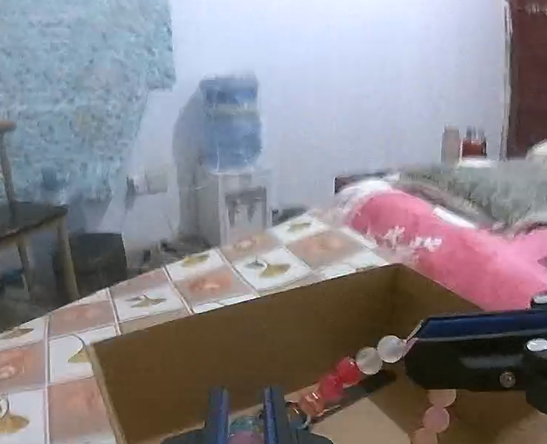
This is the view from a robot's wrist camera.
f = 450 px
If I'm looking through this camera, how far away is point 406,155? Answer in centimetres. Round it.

Approximately 252cm.

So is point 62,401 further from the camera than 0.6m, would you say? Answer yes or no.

no

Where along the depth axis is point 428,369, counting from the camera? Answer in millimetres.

137mm or so.

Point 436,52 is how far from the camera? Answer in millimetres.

About 2441mm from the camera.

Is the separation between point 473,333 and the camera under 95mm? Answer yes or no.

no

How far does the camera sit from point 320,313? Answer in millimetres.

Roughly 424mm.

